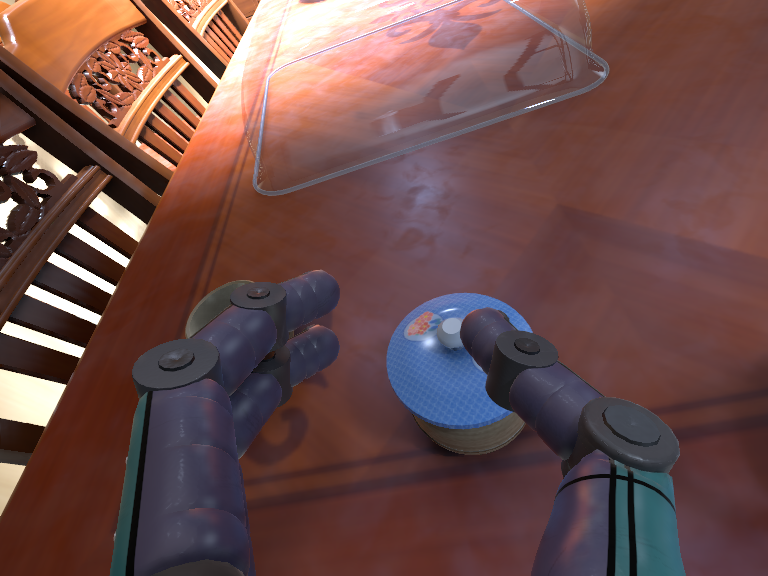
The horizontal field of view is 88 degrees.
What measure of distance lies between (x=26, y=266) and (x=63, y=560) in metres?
0.331

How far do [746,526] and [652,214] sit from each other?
0.192 meters

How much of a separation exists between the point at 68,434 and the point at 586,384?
0.361 meters

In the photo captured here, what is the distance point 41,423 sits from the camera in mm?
1138

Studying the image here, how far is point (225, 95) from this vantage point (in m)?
0.687

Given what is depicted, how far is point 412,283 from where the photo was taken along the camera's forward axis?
29.5 centimetres

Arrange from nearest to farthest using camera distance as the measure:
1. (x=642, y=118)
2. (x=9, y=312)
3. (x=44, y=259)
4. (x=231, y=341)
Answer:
(x=231, y=341)
(x=642, y=118)
(x=9, y=312)
(x=44, y=259)

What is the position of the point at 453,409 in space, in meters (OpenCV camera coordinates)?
(0.028, 0.049, 0.161)

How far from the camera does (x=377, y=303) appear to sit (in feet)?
0.959

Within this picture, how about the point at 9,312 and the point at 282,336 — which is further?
the point at 9,312

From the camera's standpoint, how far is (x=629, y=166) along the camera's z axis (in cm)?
31.2

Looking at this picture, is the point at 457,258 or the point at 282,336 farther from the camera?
the point at 457,258

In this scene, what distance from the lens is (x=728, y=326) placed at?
0.214m

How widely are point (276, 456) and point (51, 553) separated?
0.482 feet

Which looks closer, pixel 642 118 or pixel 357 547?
pixel 357 547

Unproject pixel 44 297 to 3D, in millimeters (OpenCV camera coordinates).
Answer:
(-1060, 30, 1232)

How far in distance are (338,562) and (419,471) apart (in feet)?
0.189

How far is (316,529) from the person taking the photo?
20.6 centimetres

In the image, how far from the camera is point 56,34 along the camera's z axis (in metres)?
0.582

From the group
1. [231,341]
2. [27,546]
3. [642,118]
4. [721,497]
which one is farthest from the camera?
[642,118]

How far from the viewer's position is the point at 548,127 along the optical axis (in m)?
0.373

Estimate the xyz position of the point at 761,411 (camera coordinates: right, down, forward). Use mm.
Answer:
(178, 58, 186)

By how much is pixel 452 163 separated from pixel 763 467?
0.993ft
